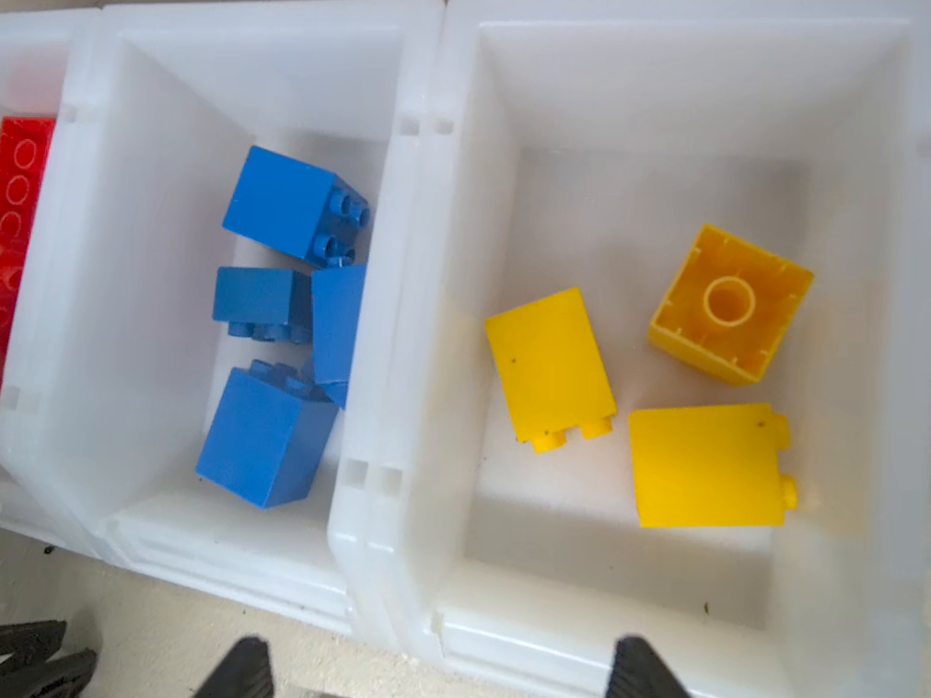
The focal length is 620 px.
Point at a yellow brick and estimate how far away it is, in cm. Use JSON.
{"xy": [711, 479], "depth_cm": 17.9}
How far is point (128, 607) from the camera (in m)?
0.272
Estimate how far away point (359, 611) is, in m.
0.187
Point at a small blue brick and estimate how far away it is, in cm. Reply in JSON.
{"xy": [299, 210], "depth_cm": 22.9}
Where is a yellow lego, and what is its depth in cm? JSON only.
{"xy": [539, 337], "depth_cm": 19.6}
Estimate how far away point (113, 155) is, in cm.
20.7
